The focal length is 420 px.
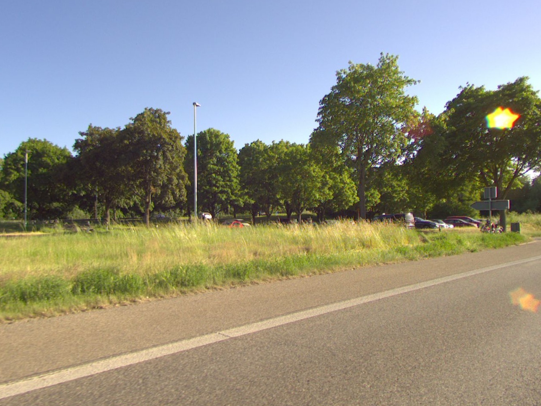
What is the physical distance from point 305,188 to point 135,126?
24696mm

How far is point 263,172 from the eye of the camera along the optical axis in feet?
185

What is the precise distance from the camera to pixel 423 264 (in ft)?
43.3

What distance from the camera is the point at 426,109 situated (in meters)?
34.7

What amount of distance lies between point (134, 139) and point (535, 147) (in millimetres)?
32706

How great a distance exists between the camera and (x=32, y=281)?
24.4 feet

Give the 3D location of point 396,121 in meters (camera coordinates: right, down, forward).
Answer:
(9.90, -6.25, 35.74)

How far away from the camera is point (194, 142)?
232ft

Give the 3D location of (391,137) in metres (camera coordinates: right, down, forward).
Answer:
(8.61, -4.56, 32.33)

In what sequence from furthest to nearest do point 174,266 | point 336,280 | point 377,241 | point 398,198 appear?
point 398,198, point 377,241, point 336,280, point 174,266

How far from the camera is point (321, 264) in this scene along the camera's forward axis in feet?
37.9

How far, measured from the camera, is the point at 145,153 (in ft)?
121

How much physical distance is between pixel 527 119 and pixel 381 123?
11508 millimetres

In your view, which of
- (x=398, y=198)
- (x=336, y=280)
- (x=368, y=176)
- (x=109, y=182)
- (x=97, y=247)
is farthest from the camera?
(x=398, y=198)

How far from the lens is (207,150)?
6943 cm

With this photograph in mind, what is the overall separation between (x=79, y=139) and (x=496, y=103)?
4251 cm

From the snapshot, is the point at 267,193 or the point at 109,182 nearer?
the point at 109,182

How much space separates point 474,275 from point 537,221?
46477 mm

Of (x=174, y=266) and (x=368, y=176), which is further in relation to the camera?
(x=368, y=176)

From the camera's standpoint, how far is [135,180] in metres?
44.1

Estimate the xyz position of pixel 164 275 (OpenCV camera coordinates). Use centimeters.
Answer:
(-209, 136, 812)

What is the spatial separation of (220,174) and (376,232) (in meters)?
50.2

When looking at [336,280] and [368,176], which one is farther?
[368,176]
